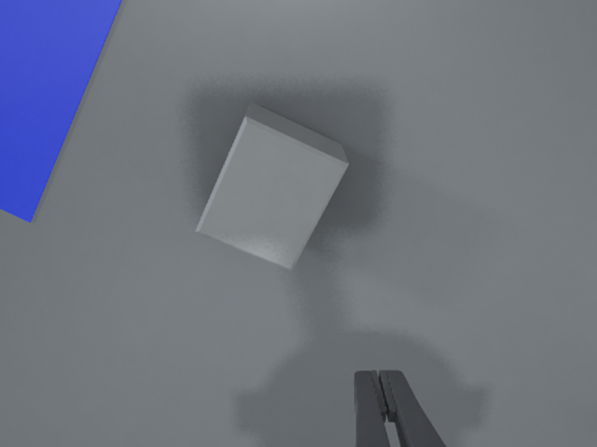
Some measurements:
Q1. How far into the scene is the block at (x=272, y=187), counting from the camera (cm)? No need to be exact. Write numbers in words.
A1. Twelve centimetres

Q2. What depth does the camera see the spot at (x=58, y=284) at (cm)? No need to be exact. Write numbers in words.
A2. Sixteen centimetres

Q3. What's the distance from my viewpoint to the spot at (x=199, y=105) (cm)? No need to be exact. Write numbers in words.
A3. Thirteen centimetres

